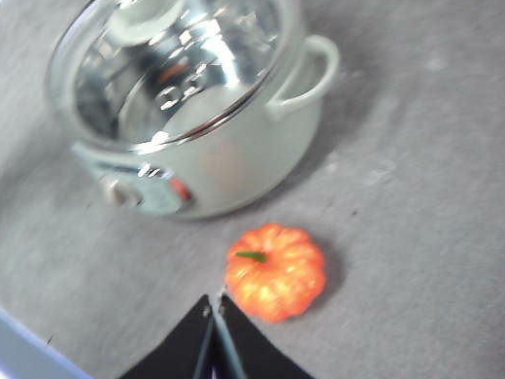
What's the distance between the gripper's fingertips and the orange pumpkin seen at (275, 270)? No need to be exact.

0.22 m

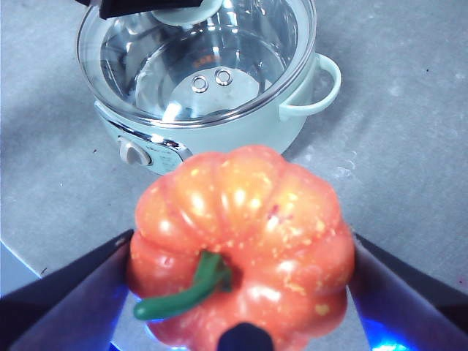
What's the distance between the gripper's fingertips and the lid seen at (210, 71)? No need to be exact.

0.38 m

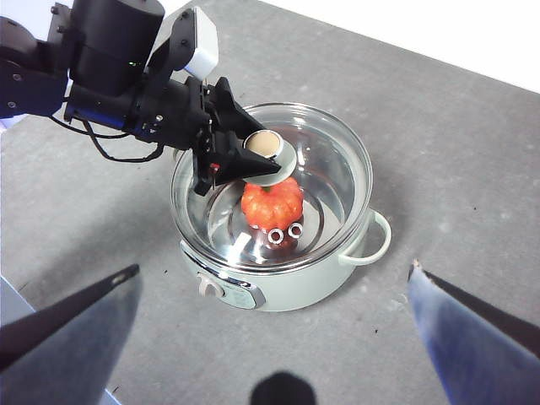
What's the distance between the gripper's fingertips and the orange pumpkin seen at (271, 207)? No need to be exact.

0.34 m

